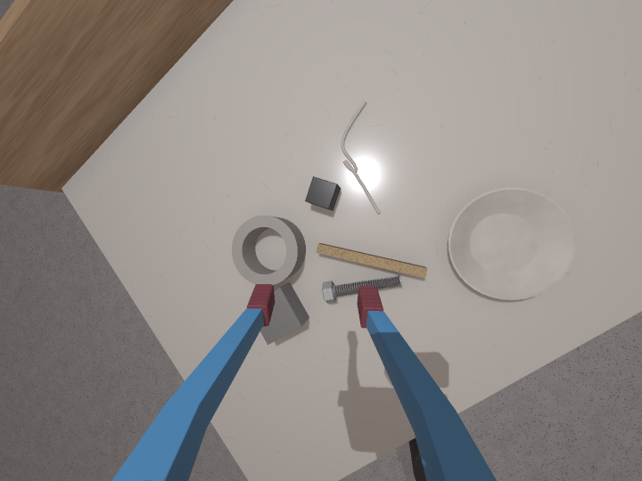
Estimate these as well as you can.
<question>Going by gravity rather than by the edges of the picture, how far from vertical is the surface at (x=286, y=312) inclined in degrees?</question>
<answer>About 89 degrees</answer>
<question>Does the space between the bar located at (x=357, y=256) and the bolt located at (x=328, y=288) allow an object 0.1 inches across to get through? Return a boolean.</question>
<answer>True</answer>
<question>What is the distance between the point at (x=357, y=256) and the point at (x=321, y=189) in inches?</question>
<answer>About 4.6 inches</answer>
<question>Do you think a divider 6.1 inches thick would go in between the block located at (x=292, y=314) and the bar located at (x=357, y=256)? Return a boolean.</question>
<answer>False</answer>
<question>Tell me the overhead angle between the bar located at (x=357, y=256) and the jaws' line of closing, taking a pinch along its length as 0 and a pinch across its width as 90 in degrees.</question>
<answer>About 11 degrees</answer>
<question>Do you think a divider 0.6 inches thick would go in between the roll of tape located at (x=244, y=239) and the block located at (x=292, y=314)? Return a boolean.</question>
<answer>False</answer>
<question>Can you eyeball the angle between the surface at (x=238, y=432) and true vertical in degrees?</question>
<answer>About 90 degrees</answer>
